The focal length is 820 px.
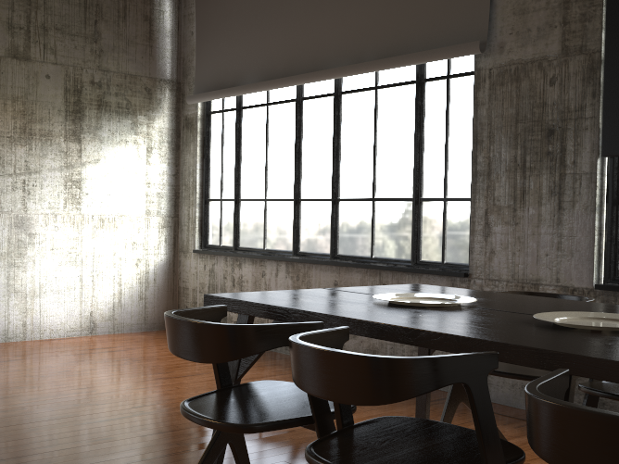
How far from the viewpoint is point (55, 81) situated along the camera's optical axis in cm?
922

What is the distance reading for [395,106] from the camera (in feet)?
24.3

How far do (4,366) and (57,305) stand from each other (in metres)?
1.77

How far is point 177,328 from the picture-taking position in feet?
11.3

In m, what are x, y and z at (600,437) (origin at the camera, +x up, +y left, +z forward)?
(-0.47, -0.67, 1.84)

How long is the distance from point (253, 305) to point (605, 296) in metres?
2.83

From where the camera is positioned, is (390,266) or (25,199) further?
(25,199)

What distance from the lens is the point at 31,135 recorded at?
9073 millimetres

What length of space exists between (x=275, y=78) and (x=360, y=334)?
5590 mm

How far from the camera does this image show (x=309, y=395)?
132 inches

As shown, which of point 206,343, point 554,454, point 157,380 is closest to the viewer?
point 554,454

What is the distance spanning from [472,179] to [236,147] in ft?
11.7

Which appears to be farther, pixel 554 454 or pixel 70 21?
pixel 70 21

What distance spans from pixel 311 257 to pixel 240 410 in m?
4.76

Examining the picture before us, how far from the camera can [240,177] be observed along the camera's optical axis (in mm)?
9353

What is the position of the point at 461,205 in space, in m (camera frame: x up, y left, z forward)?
(0.22, -1.27, 6.77)

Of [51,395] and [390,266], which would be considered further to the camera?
[390,266]

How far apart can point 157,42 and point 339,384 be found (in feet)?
26.5

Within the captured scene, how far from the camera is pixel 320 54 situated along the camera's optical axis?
26.3 ft

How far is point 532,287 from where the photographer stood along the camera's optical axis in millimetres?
6085

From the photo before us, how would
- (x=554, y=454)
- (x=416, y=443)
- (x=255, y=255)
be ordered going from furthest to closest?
(x=255, y=255), (x=416, y=443), (x=554, y=454)

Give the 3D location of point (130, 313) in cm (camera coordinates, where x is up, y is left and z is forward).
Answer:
(-97, 212, 985)

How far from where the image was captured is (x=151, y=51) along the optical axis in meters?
9.93
